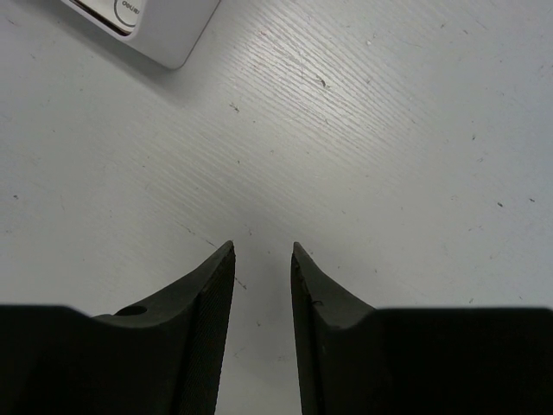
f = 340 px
For this image, determine the depth of the surface at (x=355, y=270). Use cm. Format: JSON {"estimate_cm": 24.9}
nearer the camera? the surface at (x=140, y=16) or the surface at (x=330, y=211)
Format: JSON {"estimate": "surface at (x=140, y=16)"}
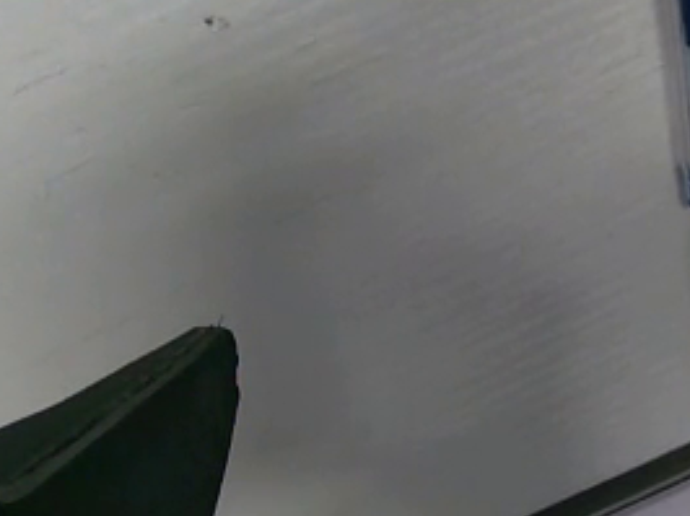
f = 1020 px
For this image, determine the depth of the surface at (x=105, y=506). Use cm. Format: JSON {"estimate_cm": 10.8}
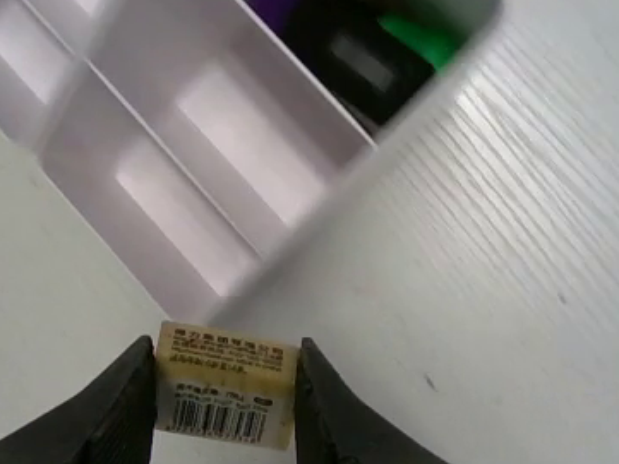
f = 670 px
For this image, determine the depth of the surface at (x=126, y=112). Use cm. Format: JSON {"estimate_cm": 28.2}
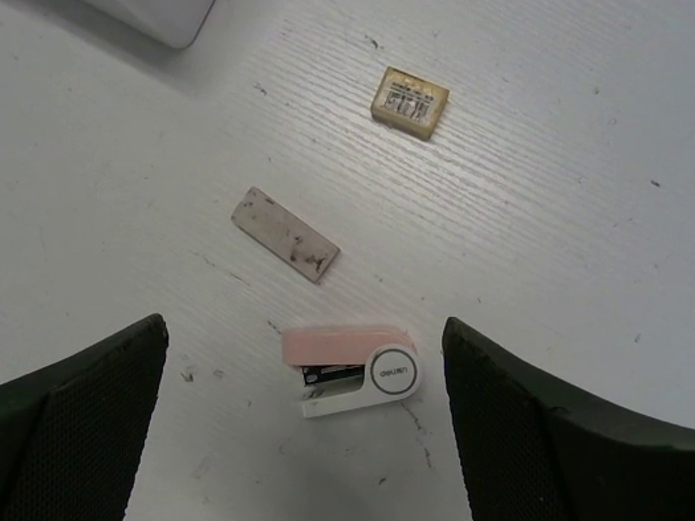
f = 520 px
For this image, determine the depth of the surface at (x=482, y=513). Use cm. Format: JSON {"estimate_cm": 11.3}
